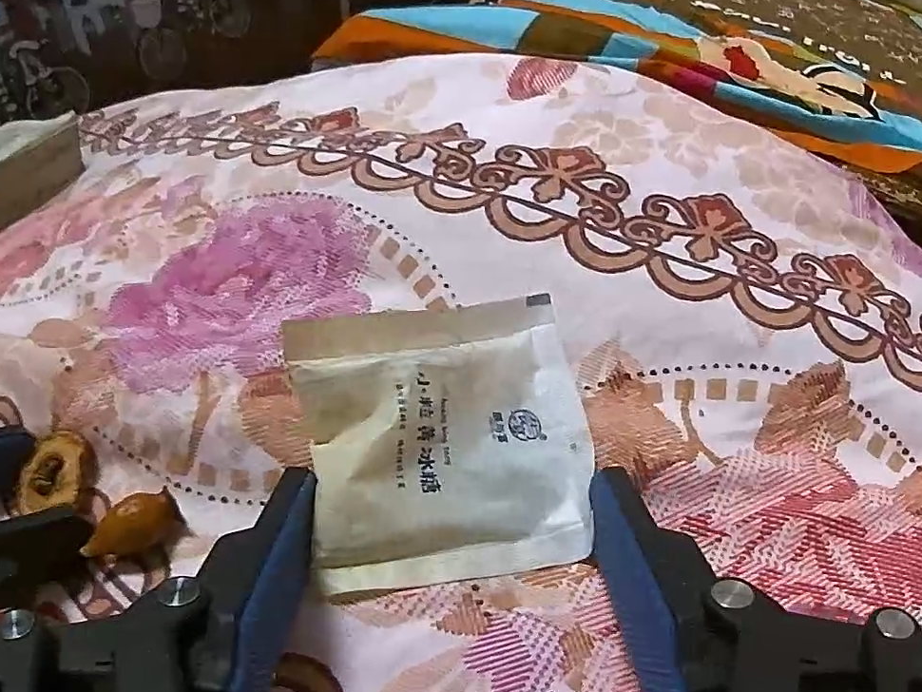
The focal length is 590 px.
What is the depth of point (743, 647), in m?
0.062
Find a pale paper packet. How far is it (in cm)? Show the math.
Pixel: (450, 433)
Opposite edges: (312, 459), (586, 422)
Apparent size = √((586 − 312)² + (459 − 422)²) = 276 px
True size ≈ 5.9 cm
Depth = focal length × true size ÷ apparent size = 590 × 5.9 ÷ 276 = 12.6 cm
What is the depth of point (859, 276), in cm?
14.7
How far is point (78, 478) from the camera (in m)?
0.118
